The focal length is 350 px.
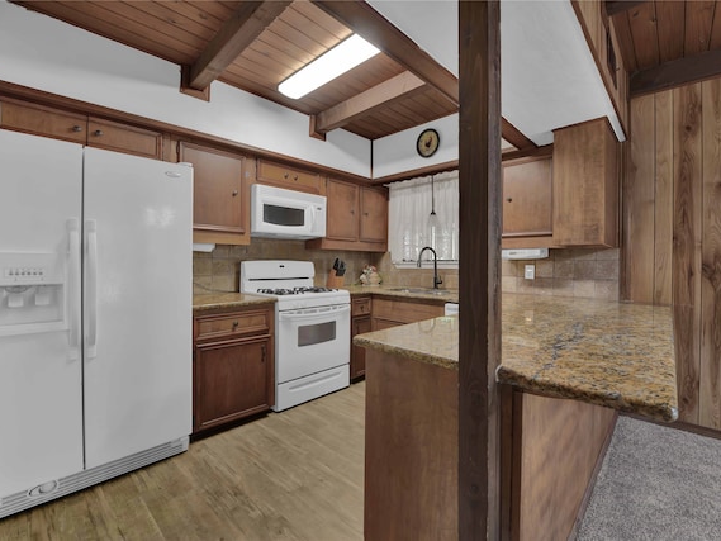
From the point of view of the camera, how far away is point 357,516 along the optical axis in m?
1.58

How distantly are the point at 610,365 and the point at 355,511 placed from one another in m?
1.31

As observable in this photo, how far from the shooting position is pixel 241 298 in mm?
2623

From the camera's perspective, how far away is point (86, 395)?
1.77m

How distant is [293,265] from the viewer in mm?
3380

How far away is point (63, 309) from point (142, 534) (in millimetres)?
1070

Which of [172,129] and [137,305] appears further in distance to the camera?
[172,129]

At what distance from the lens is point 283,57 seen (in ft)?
7.97

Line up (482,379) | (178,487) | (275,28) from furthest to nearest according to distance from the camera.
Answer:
(275,28) > (178,487) > (482,379)

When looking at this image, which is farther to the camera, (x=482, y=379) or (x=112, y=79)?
(x=112, y=79)

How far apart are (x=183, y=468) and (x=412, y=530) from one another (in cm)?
147

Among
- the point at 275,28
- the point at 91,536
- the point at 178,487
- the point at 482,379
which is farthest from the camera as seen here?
the point at 275,28

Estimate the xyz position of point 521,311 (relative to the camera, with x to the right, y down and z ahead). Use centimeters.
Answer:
(89, 22, 188)

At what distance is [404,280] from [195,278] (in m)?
2.12

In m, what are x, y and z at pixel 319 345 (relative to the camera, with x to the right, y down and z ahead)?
(-0.34, 0.63, 2.92)

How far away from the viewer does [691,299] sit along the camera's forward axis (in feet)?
7.44

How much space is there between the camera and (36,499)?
1.65m

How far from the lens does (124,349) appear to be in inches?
74.3

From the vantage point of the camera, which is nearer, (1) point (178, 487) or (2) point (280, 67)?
(1) point (178, 487)

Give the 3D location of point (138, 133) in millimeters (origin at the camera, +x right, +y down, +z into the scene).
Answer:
(-1455, -900, 2323)

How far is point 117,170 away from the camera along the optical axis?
1.86 metres

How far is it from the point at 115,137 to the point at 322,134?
5.53 feet

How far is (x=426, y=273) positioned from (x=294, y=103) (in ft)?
6.83
